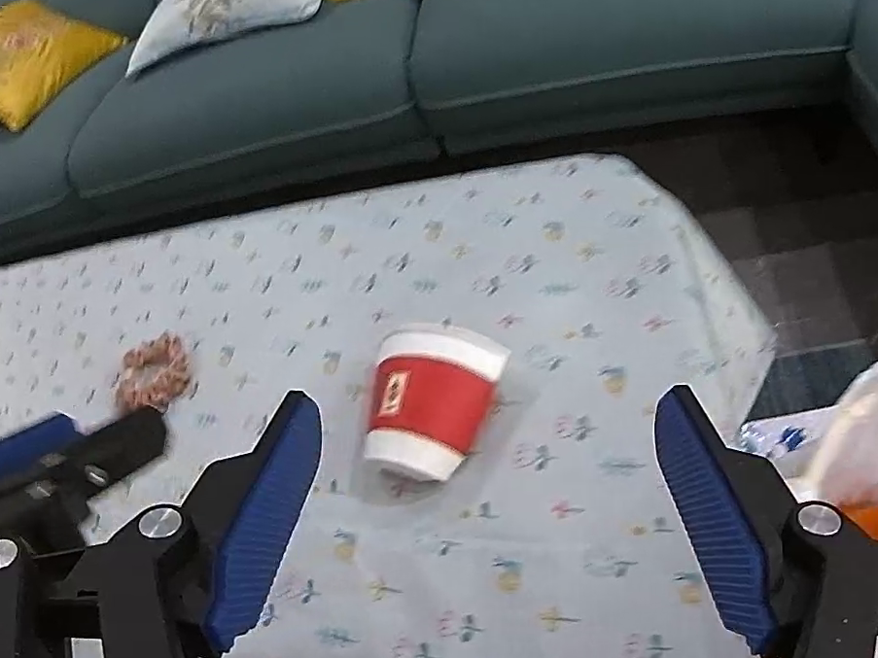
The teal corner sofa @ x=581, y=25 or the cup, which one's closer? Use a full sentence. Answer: Of the cup and the teal corner sofa, the one in front from the camera's view is the cup.
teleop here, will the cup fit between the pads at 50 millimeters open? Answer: no
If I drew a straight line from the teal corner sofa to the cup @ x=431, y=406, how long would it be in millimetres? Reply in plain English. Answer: Straight-line distance, the teal corner sofa to the cup: 648 millimeters.
